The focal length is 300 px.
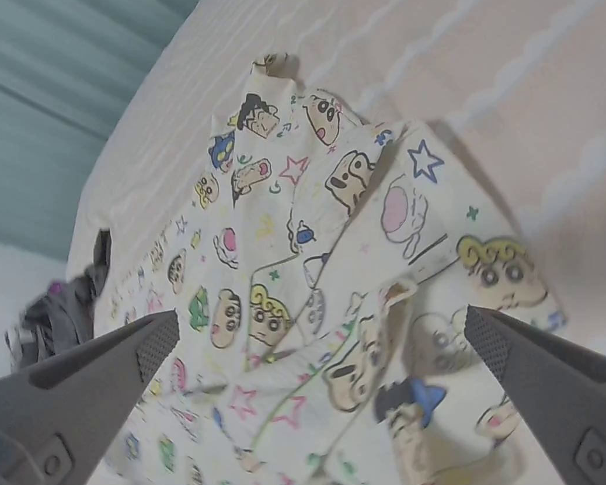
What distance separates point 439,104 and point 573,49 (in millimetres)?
96

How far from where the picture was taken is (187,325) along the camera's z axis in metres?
0.334

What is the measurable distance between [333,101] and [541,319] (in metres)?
0.212

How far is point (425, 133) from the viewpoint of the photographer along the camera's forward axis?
0.158 meters

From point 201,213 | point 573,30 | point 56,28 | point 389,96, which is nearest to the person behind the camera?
point 573,30

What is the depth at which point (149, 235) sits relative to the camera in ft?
1.612

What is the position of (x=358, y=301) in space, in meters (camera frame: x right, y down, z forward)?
(0.035, 0.038, 0.197)

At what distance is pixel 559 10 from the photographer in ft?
0.395

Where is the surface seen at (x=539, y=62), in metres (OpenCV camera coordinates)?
(0.149, -0.103, 0.133)

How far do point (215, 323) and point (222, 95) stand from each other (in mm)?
332

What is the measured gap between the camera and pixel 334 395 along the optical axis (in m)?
0.182

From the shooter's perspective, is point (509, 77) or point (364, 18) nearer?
point (509, 77)

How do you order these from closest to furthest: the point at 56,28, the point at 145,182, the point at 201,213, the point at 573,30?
the point at 573,30 → the point at 201,213 → the point at 145,182 → the point at 56,28

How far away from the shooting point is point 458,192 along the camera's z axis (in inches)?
5.95

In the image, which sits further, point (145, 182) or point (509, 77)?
point (145, 182)

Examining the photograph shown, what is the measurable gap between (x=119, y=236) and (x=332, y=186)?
61.6cm

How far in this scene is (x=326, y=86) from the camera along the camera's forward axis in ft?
0.843

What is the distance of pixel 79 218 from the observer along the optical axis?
4.306 ft

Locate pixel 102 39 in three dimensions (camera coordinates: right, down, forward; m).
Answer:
(-1.018, -0.930, 1.099)

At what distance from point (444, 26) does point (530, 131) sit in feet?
0.390

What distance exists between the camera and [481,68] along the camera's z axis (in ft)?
0.527

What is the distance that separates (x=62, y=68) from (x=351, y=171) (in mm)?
1792

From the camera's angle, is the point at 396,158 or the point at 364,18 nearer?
the point at 396,158
